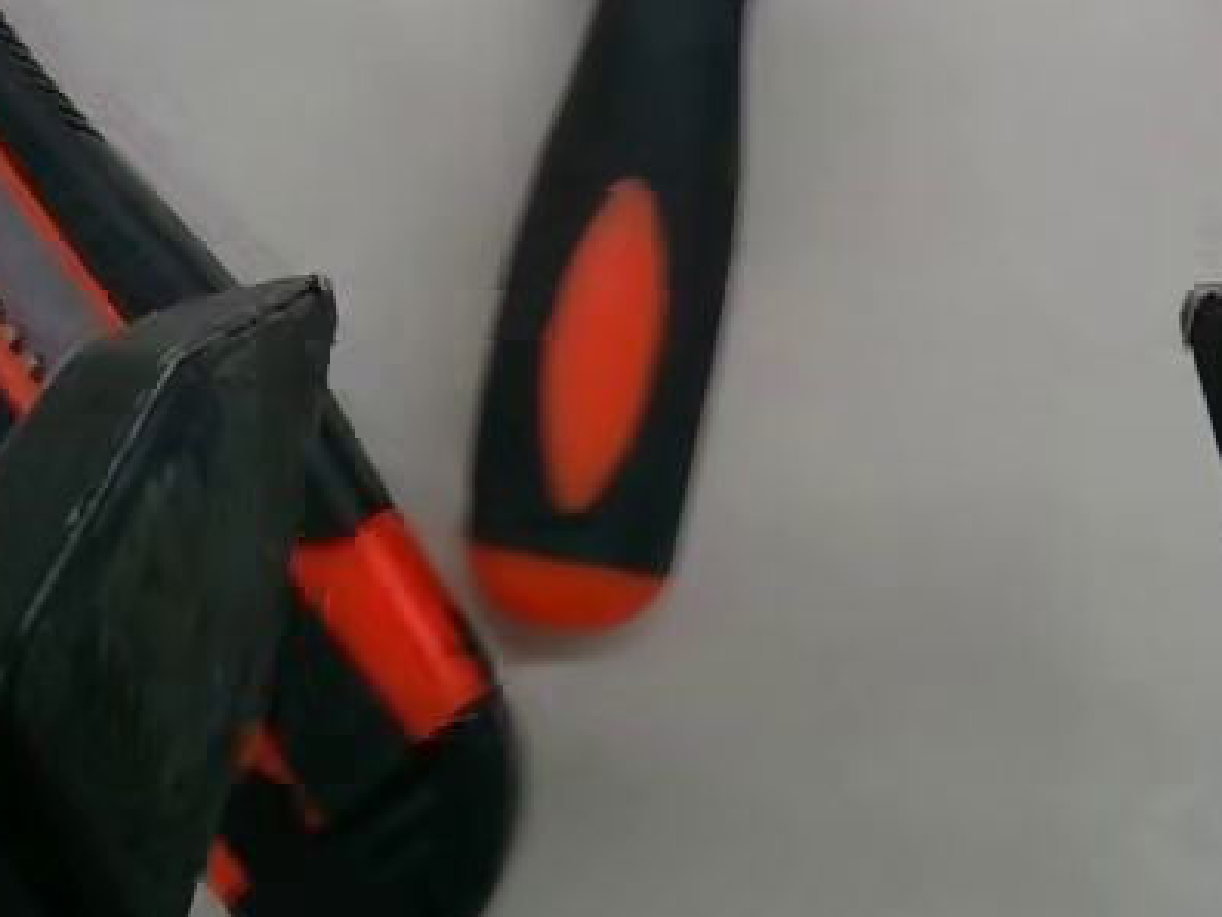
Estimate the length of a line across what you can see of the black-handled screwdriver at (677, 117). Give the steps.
Actual span ~ 2.2 cm
Endpoints: (565, 95), (738, 129)
Span in the image = sqrt((738 - 565)**2 + (129 - 95)**2) = 176 px
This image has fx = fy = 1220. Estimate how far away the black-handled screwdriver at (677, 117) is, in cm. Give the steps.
Distance = focal length * actual span / span in the image = 1220 * 2.2 / 176 = 15.2 cm
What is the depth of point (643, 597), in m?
0.14
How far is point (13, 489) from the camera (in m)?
0.06
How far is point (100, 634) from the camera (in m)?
0.06
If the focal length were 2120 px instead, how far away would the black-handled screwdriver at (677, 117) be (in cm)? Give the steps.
Distance = focal length * actual span / span in the image = 2120 * 2.2 / 176 = 26.5 cm
